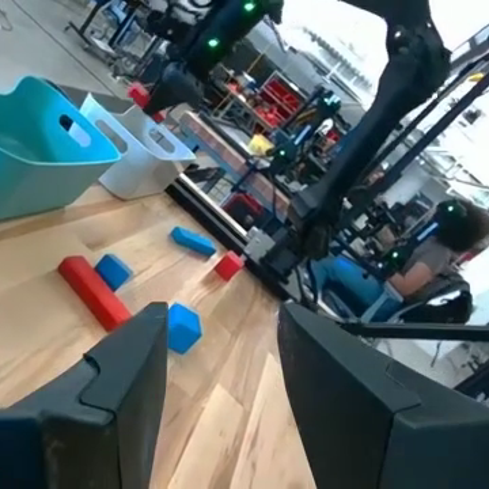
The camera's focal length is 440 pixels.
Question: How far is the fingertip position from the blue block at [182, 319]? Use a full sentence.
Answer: From the fingertips, the distance to the blue block at [182, 319] comes to 11.9 inches.

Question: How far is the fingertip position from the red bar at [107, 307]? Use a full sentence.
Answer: From the fingertips, the distance to the red bar at [107, 307] comes to 10.7 inches.

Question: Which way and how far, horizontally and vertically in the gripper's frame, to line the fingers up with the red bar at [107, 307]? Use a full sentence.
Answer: The sideways and vertical offset from the gripper's axis to the red bar at [107, 307] is 3.1 inches to the left and 4.6 inches down.

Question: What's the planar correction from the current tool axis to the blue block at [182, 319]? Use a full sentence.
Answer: In the end effector's frame, pointing the fingers straight at the blue block at [182, 319] calls for a shift of 0.7 inches to the left and 5.7 inches down.

